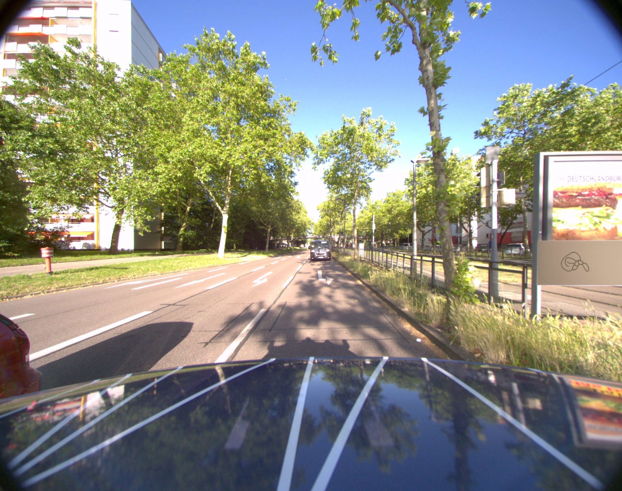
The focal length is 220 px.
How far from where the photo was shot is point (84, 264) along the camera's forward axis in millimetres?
14346

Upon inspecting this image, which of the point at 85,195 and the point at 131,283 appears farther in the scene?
the point at 85,195

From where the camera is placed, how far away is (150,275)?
1254 cm

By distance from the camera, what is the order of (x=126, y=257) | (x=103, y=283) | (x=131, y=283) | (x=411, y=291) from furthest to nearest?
(x=126, y=257)
(x=131, y=283)
(x=103, y=283)
(x=411, y=291)

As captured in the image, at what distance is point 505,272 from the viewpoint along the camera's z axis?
381cm

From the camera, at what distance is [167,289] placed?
30.3 ft

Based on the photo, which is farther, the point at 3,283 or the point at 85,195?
the point at 85,195

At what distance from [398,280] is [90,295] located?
454 inches

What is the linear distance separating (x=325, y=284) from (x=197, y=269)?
11.3 meters

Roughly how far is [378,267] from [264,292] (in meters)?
6.61

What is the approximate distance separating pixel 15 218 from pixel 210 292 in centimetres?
1796

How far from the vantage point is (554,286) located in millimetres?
3180

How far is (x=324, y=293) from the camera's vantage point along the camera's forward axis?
24.9 ft

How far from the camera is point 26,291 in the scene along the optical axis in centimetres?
793

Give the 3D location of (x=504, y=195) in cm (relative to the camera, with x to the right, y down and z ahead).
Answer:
(478, -132, 543)

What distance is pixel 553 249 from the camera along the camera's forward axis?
317cm

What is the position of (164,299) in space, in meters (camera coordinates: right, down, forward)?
(-5.08, 1.77, 7.49)

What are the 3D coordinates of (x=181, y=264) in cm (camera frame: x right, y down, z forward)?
(-998, 128, 1670)

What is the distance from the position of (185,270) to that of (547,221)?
17.3 meters

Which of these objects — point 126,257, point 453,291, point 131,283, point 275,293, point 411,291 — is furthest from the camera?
point 126,257

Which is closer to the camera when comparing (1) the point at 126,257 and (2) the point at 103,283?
(2) the point at 103,283

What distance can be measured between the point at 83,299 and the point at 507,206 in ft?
44.2

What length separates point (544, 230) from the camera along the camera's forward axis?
10.6ft
